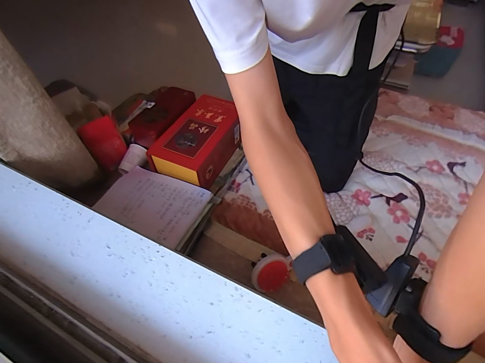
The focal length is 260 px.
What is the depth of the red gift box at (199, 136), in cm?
82.0
